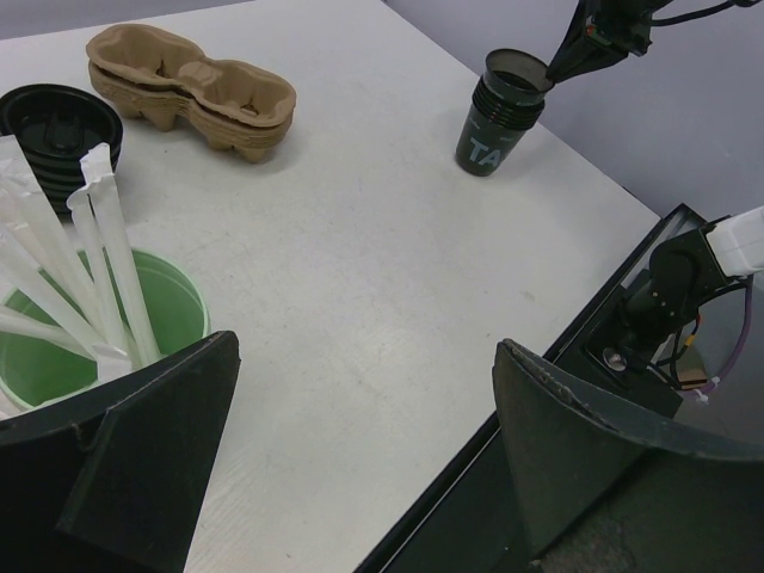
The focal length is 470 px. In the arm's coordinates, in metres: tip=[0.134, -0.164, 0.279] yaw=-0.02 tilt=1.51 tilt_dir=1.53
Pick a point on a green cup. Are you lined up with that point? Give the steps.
Green cup: pixel (41, 373)
Spot straight below the gripper: (277, 508)
Error right in the image: about -0.154 m
Error up in the image: about 0.043 m
Image right, in the arm's axes = (cos(yaw), sin(yaw)) = (cos(-0.02), sin(-0.02)) = (1.000, -0.020)
Image up, in the arm's axes = (-sin(yaw), cos(yaw)) = (0.020, 1.000)
Move = error right * image right + error up * image up = -0.154 * (1.000, -0.020) + 0.043 * (0.020, 1.000) = (-0.153, 0.046) m
Target = tip + move = (0.134, -0.164) + (-0.153, 0.046) = (-0.019, -0.118) m
Length of the move = sqrt((-0.153)^2 + 0.046^2) = 0.160 m
Lined up (within 0.02 m)? 0.160 >= 0.02, so no
